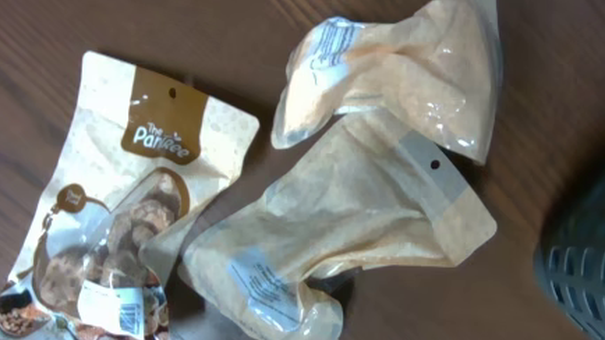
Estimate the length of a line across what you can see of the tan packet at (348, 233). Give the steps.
Actual span ≈ 20.4 cm
Opposite edges: (239, 324), (444, 154)
Apparent span = √((444 − 239)² + (324 − 154)²) = 266 px
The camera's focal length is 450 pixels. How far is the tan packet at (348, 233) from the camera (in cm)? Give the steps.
Depth = focal length × actual span / apparent span = 450 × 20.4 / 266 = 34.5 cm
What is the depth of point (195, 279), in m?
0.36
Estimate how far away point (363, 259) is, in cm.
33.1
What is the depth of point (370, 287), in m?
0.38
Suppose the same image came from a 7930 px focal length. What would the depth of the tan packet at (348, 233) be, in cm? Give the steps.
Depth = focal length × actual span / apparent span = 7930 × 20.4 / 266 = 608.2 cm
